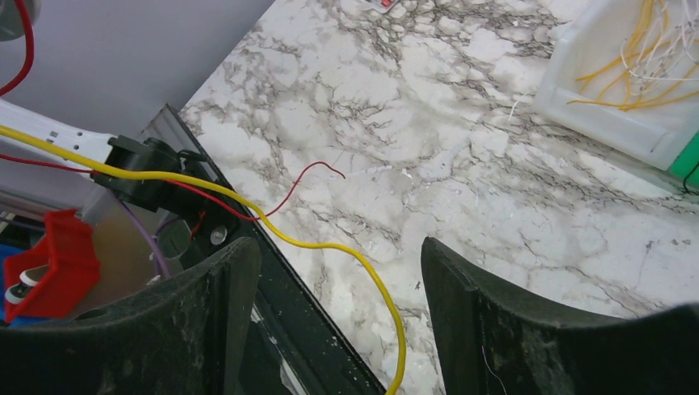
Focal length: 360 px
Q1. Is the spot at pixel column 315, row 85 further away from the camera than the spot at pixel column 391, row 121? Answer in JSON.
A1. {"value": true}

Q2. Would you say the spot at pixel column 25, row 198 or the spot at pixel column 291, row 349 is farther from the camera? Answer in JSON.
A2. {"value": "spot at pixel column 25, row 198"}

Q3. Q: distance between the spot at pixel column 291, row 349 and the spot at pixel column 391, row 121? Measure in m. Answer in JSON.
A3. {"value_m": 0.296}

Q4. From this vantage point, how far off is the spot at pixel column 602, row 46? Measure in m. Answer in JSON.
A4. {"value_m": 0.339}

